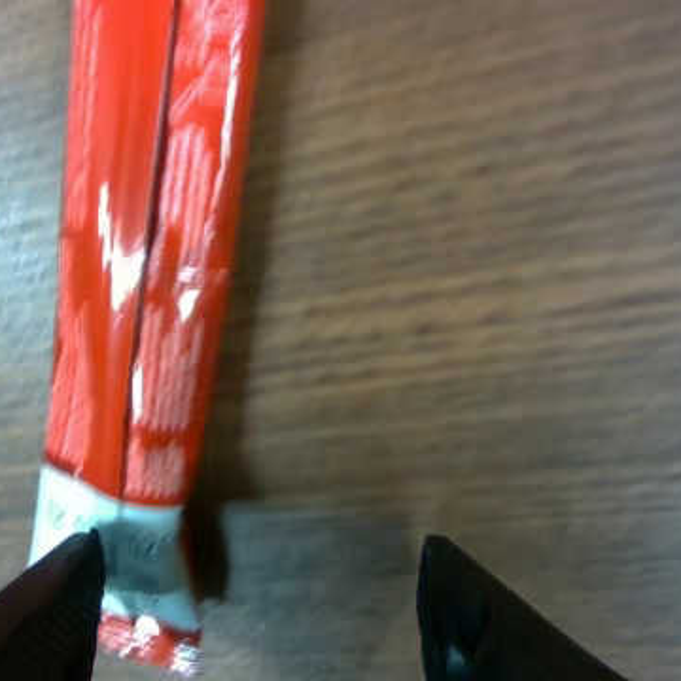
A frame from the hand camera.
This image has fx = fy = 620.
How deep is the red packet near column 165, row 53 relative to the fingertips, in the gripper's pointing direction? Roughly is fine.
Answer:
Approximately 2 centimeters.
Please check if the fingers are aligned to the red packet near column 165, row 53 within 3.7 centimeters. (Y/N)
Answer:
N
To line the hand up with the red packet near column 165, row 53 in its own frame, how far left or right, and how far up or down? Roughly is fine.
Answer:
Left: 1 centimeter, up: 7 centimeters.
